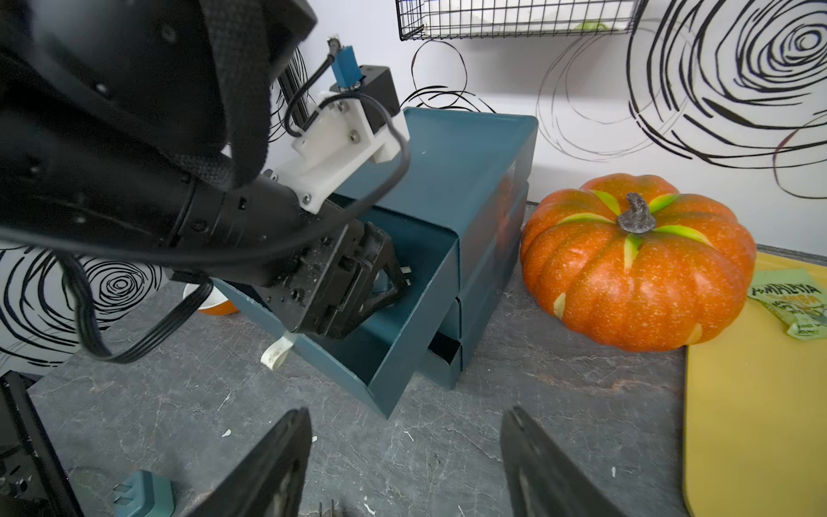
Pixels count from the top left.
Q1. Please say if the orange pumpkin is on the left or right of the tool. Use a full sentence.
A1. To grasp the orange pumpkin, the jaws have to slide right.

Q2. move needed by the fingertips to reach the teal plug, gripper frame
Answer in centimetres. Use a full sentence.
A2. For the jaws to reach the teal plug, they need to travel 26.9 centimeters left, 24.7 centimeters down and 9.9 centimeters forward.

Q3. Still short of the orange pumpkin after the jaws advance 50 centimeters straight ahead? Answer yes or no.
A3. no

